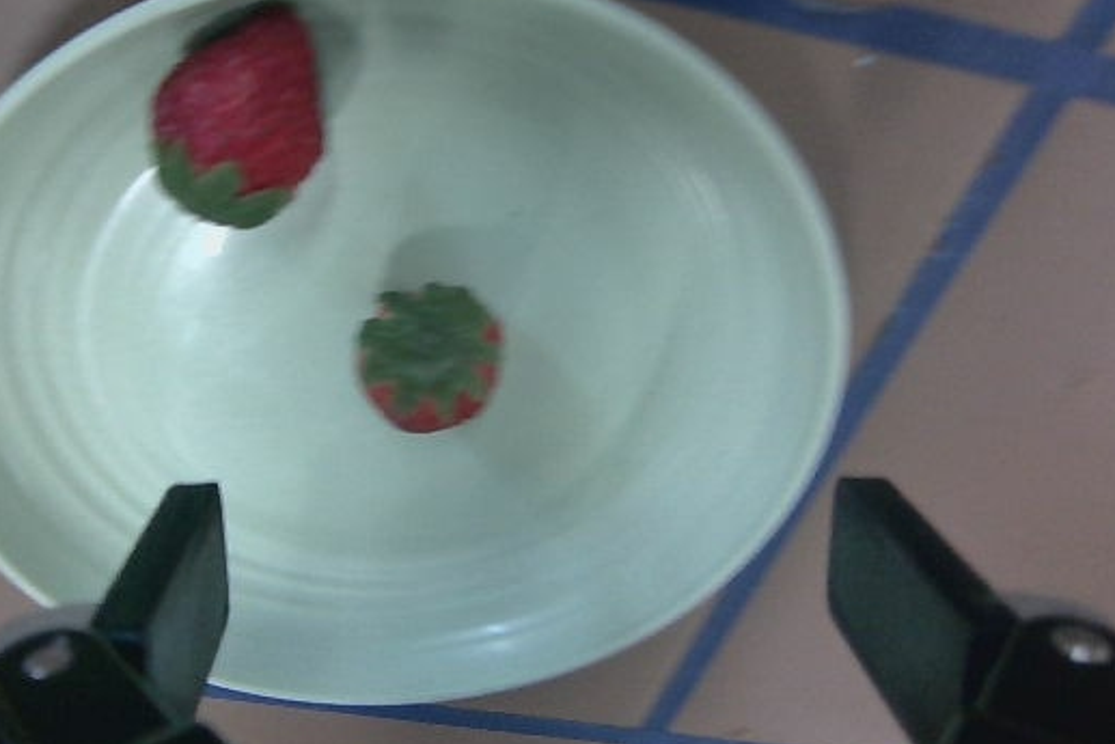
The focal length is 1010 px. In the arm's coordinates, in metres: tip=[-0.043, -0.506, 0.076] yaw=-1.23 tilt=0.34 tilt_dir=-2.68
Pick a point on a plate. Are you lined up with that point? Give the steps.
Plate: pixel (538, 149)
Spot straight below the gripper: (497, 271)
Error right in the picture ≈ 0.008 m
Error up in the picture ≈ 0.029 m
Picture right, in the arm's axes = (cos(yaw), sin(yaw)) = (cos(-1.23), sin(-1.23)) = (0.334, -0.942)
Picture up, in the arm's axes = (-sin(yaw), cos(yaw)) = (0.942, 0.334)
Move = error right × picture right + error up × picture up = 0.008 × (0.334, -0.942) + 0.029 × (0.942, 0.334) = (0.030, 0.002) m
New position = tip + move = (-0.043, -0.506) + (0.030, 0.002) = (-0.013, -0.504) m
Distance to move = √(0.030² + 0.002²) = 0.030 m
Lined up (within 0.02 m)? 0.030 ≥ 0.02, so no
